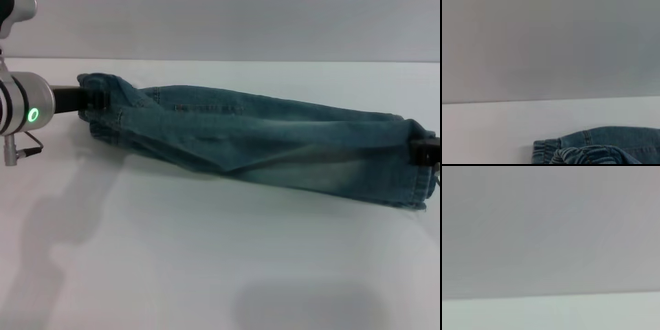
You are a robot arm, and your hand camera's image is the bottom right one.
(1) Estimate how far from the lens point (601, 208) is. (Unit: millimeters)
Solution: 412 millimeters
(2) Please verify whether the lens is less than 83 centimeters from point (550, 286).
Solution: yep
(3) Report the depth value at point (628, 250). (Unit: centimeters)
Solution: 44.1 centimeters
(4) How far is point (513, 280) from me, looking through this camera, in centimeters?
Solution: 45.8 centimeters
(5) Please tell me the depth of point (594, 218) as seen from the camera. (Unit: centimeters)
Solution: 41.9 centimeters
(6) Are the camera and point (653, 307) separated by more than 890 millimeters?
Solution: nope
